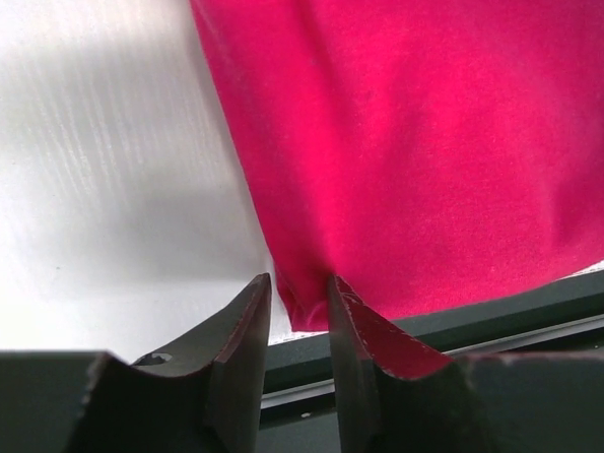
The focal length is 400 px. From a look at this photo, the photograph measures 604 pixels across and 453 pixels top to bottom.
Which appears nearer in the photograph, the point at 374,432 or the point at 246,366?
the point at 374,432

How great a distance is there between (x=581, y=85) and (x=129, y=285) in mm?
171

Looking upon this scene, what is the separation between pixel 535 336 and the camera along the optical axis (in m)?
0.180

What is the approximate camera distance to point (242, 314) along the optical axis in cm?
10.3

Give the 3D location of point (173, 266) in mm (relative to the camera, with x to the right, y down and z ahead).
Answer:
(-49, 15, 149)

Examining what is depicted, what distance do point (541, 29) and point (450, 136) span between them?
0.043 metres

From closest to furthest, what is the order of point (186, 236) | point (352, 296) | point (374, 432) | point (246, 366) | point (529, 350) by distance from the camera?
point (374, 432) → point (246, 366) → point (352, 296) → point (186, 236) → point (529, 350)

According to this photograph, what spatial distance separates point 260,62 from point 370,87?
0.110 ft

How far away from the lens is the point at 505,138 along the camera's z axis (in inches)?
4.88

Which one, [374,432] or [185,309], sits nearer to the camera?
[374,432]

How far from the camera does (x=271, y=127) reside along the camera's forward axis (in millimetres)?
126

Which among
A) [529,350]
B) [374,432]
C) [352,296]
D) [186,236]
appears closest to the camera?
[374,432]

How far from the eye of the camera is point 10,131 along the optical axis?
0.128 m

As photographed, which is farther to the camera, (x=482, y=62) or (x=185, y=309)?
(x=185, y=309)

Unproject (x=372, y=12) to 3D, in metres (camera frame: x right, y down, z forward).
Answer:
(0.019, -0.060, 0.113)

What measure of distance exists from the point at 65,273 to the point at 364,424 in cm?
12.5

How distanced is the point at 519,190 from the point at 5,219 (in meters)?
0.174

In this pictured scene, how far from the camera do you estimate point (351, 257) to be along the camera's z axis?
0.139 meters

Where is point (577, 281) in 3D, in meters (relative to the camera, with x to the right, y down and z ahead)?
(0.121, 0.024, 0.173)

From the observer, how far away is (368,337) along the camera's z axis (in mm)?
86

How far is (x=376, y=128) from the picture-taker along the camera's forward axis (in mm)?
124

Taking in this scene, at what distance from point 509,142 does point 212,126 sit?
3.78 inches

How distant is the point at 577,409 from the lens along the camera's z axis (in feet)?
0.096
